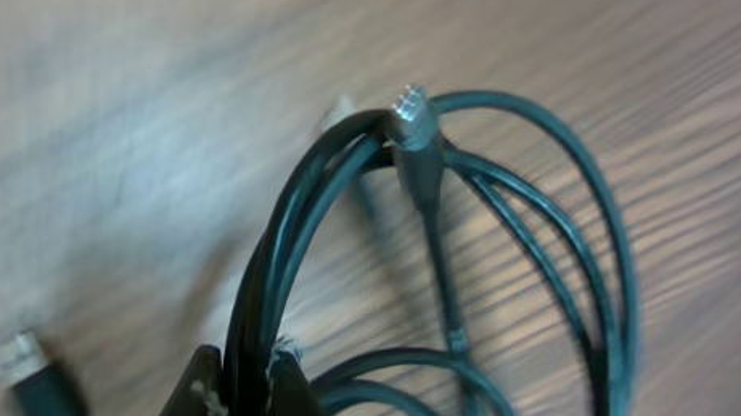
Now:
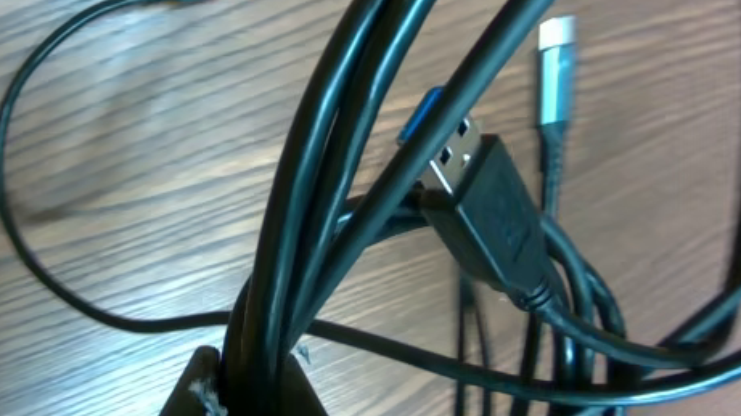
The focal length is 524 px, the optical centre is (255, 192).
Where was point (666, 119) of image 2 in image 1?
out of view
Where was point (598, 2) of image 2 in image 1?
[635, 83]
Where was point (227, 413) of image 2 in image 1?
on the gripper
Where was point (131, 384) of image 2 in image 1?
out of view
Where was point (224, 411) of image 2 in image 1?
on the gripper
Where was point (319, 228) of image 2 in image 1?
moved
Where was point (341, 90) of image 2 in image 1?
moved
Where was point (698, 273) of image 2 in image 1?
out of view
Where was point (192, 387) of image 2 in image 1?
on the gripper
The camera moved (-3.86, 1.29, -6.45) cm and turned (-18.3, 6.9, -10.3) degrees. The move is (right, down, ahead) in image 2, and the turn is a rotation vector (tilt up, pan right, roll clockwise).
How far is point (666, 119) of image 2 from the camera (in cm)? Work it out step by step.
Same point in image 1: out of view, so can't triangulate
Estimated depth ≈ 35.0 cm
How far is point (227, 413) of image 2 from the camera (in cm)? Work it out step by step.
Same point in image 1: it moves with the camera, so can't triangulate
Estimated depth ≈ 8.2 cm
